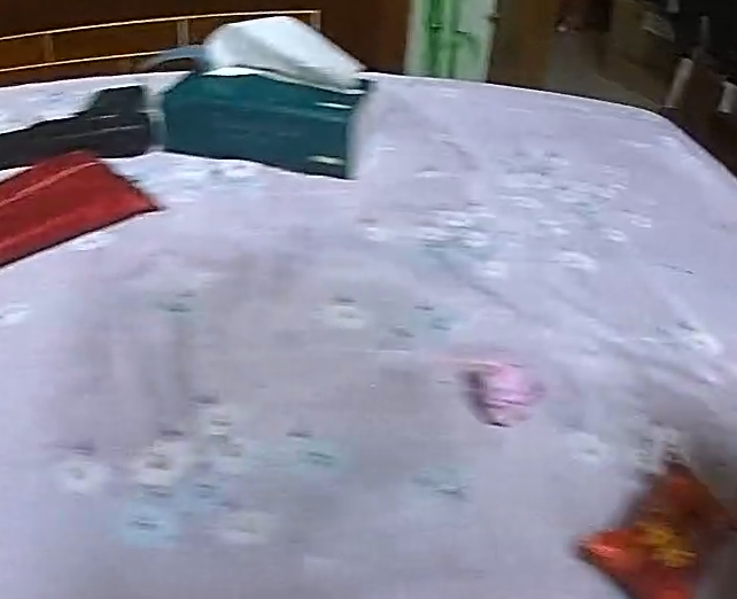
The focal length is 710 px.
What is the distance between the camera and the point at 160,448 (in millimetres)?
282

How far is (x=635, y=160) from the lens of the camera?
0.64 m

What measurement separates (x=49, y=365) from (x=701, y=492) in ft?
1.00

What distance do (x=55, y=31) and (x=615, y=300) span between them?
0.85 metres

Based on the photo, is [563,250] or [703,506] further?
[563,250]

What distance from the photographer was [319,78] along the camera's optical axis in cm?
48.6

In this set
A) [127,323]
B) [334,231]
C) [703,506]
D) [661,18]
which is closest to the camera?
[703,506]

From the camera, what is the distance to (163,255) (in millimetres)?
400

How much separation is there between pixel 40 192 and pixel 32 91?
251 mm

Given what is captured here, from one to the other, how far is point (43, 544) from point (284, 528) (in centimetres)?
9.4

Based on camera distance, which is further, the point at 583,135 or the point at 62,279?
the point at 583,135

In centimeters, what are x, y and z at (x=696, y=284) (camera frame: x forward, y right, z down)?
(46.9, 23.7, -2.2)

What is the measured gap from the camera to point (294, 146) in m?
0.49

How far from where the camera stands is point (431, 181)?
20.42 inches

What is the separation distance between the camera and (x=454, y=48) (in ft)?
4.17

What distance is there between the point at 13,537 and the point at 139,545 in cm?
5.1

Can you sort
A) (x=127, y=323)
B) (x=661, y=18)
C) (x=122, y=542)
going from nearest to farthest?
(x=122, y=542), (x=127, y=323), (x=661, y=18)

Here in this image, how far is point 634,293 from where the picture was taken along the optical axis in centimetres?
44.1

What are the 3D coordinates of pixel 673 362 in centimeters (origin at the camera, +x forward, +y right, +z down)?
(38.9, 18.1, 2.7)

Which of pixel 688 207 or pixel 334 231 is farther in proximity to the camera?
pixel 688 207

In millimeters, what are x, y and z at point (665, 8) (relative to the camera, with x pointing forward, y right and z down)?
(3107, 1549, -1480)

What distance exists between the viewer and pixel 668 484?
27.6 cm

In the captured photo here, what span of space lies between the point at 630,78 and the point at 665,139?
10.628ft
